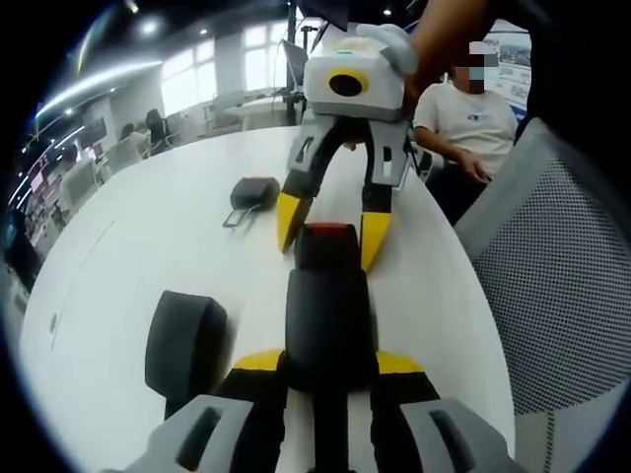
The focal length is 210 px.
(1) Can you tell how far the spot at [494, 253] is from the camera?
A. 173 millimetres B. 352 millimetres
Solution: A.
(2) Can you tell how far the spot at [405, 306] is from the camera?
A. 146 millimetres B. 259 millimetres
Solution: A.
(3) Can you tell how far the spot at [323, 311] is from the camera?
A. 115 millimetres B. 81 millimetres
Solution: A.
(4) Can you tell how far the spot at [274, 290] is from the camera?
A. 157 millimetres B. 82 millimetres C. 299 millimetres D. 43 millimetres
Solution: A.
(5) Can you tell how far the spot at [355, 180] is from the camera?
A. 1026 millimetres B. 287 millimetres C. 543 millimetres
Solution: B.
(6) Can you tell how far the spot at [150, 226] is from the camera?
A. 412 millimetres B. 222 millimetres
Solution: B.
